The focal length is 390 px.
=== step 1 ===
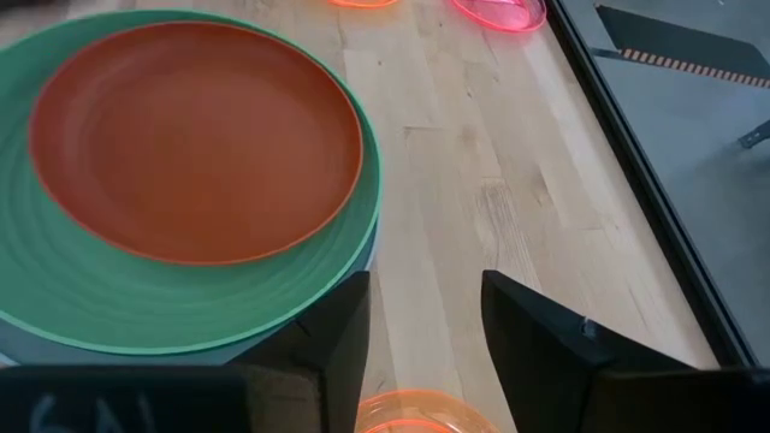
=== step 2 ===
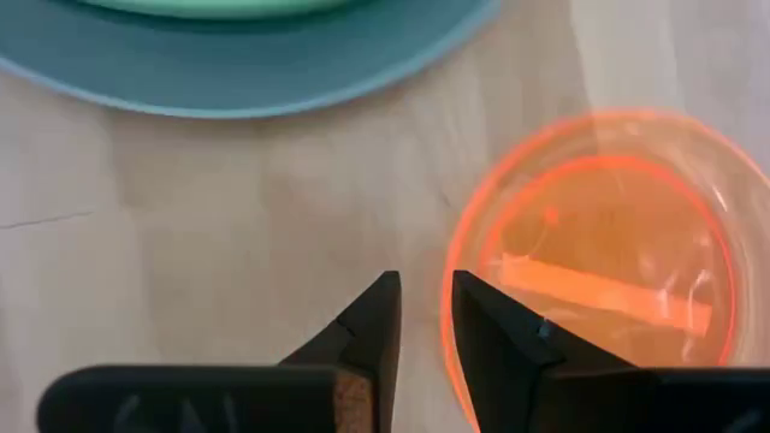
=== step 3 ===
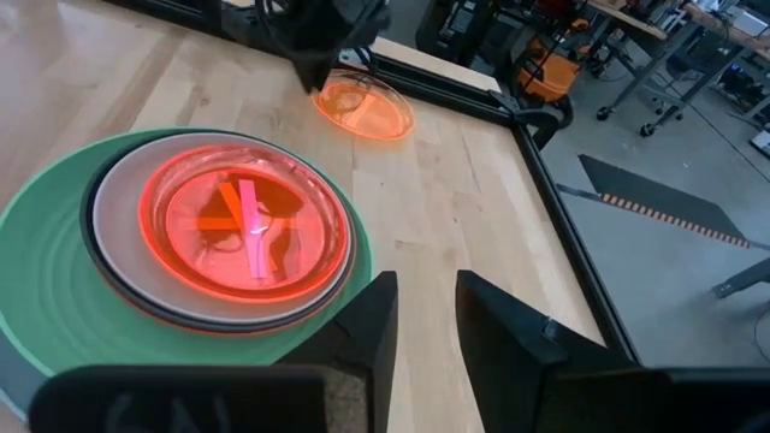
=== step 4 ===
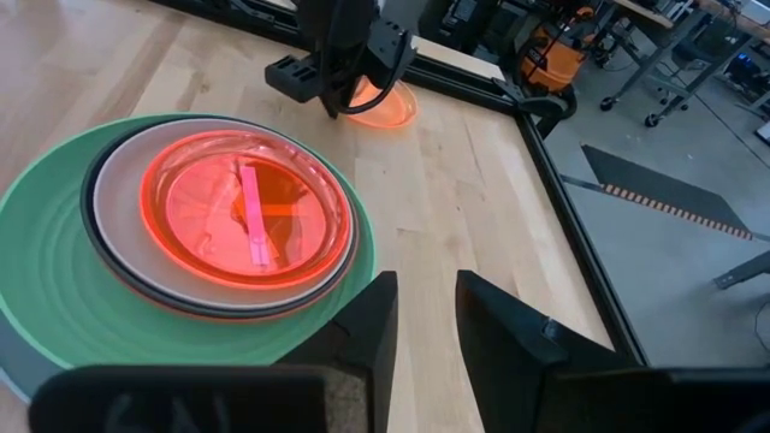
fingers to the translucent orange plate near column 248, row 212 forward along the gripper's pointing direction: 19.4 cm
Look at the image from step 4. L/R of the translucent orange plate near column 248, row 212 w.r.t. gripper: Left
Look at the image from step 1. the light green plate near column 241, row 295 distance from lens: 22.1 cm
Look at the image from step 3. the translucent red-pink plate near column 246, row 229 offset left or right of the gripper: Left 12.1 cm
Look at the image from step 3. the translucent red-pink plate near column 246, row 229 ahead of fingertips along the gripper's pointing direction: 18.9 cm
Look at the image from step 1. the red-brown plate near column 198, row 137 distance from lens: 25.1 cm
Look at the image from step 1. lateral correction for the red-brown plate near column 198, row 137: Left
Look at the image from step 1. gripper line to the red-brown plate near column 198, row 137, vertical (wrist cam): Up 1.7 cm
